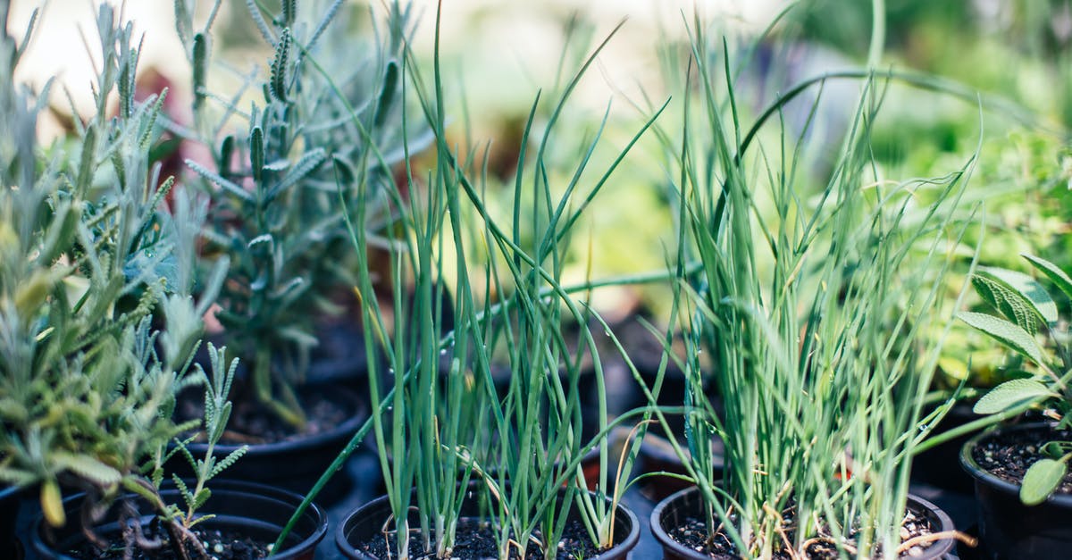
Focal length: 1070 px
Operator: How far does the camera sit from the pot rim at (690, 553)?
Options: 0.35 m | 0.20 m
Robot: 0.35 m
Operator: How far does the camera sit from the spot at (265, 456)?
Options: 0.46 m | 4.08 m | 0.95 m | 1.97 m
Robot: 0.46 m
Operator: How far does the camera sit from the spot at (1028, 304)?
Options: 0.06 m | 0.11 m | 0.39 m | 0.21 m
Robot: 0.39 m
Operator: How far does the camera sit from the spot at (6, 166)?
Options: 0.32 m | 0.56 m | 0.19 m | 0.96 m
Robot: 0.32 m
